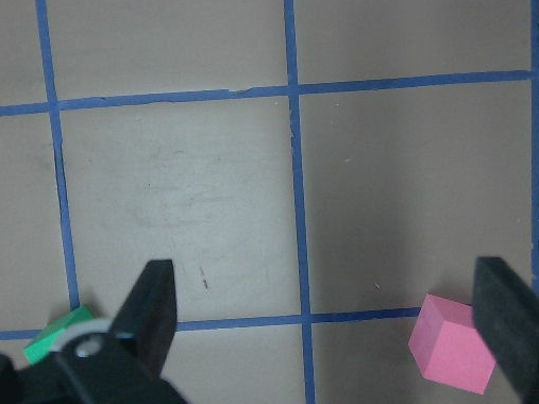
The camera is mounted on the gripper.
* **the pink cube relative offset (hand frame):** 0.13 metres to the right; 0.21 metres down; 0.26 metres forward
